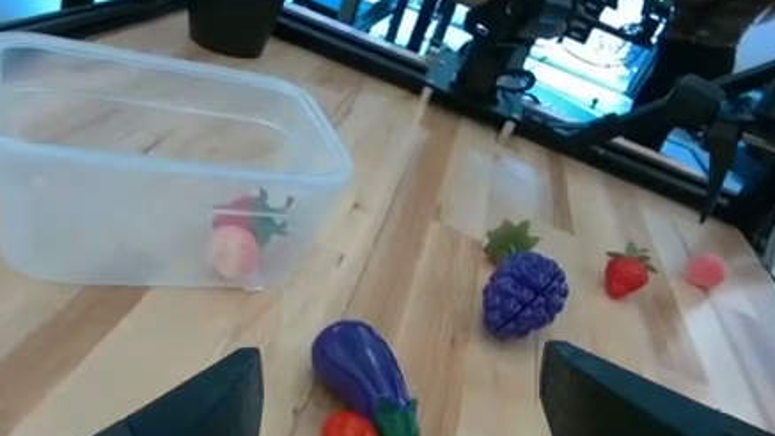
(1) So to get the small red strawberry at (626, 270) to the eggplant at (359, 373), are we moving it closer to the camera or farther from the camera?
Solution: closer
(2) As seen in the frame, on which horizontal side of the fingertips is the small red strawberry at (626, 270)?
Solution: right
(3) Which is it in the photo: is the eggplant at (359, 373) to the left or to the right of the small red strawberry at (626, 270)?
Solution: left
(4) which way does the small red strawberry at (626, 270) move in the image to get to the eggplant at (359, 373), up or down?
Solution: down
